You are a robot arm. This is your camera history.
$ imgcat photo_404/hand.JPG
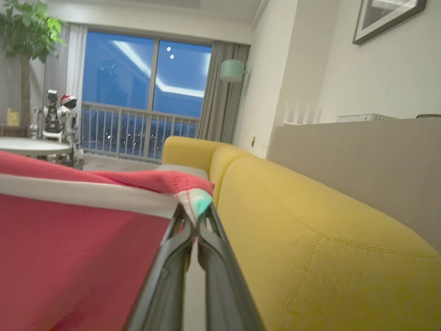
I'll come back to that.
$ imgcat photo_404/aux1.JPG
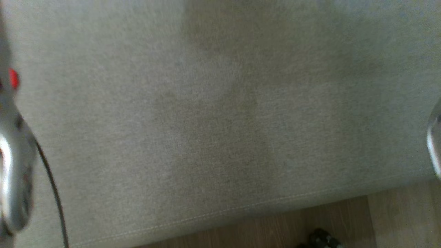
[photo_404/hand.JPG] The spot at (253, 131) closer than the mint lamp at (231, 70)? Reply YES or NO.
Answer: YES
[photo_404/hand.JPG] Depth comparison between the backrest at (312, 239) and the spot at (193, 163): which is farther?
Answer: spot at (193, 163)
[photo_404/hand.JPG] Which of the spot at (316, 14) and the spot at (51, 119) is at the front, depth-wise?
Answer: spot at (316, 14)
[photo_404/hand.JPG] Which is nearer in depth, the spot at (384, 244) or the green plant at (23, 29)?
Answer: spot at (384, 244)
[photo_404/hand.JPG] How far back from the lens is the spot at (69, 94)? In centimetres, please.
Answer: 313
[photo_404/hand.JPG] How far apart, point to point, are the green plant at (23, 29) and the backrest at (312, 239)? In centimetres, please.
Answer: 352
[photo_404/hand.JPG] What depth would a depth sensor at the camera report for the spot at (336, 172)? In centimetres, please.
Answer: 85
